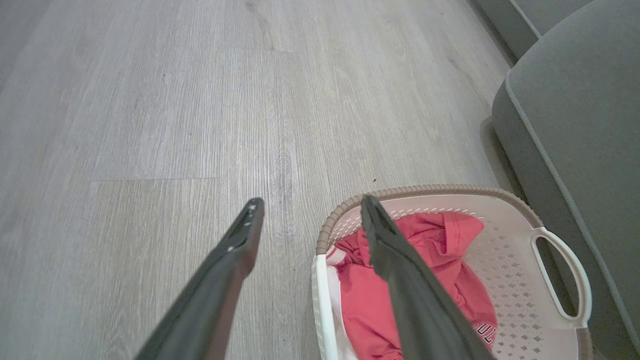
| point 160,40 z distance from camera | 49.4 centimeters. |
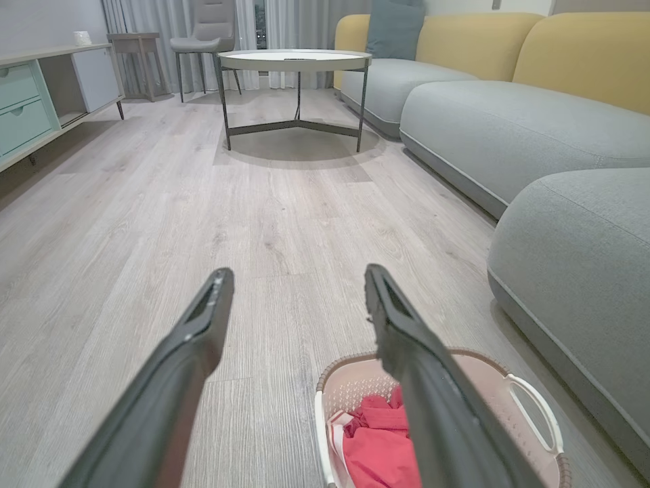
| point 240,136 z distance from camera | 202.8 centimeters. |
